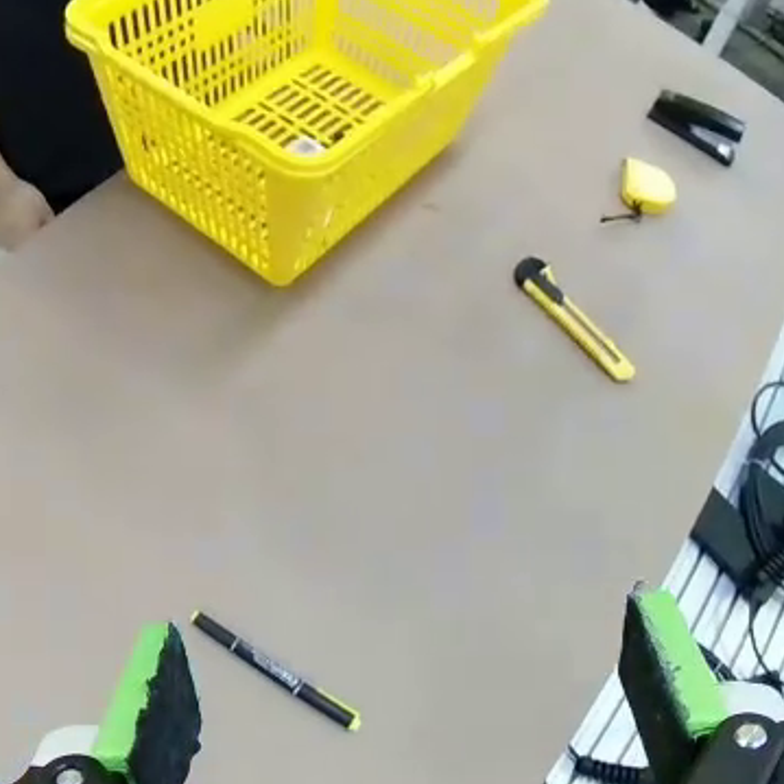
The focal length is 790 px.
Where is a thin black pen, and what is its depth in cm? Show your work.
Location: (274, 673)
Edges: (193, 618), (360, 726)
Size in the image = √((360 − 193)² + (726 − 618)²) = 199 px
Physical size ≈ 13.4 cm
Depth = focal length × physical size / size in the image = 790 × 13.4 / 199 = 53.2 cm
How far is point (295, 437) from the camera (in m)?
0.60
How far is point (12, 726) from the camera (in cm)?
45.9
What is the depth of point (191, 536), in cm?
54.6
